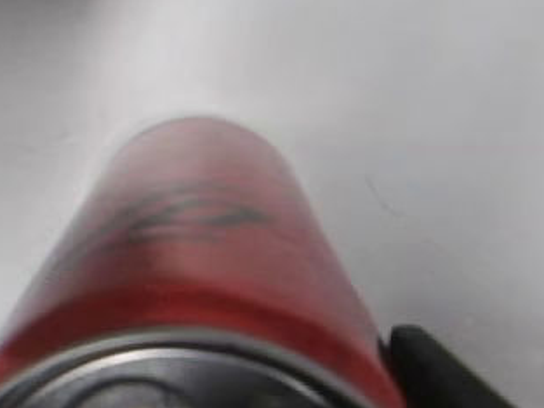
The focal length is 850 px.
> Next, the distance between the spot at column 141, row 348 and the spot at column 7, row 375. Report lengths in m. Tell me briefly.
Approximately 0.014 m.
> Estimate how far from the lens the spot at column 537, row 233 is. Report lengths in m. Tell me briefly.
Maybe 0.227 m.
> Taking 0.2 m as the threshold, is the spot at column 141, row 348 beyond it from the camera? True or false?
false
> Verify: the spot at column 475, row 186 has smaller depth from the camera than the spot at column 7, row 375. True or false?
false
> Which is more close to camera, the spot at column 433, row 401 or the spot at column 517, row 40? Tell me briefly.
The spot at column 433, row 401 is the nearer one.
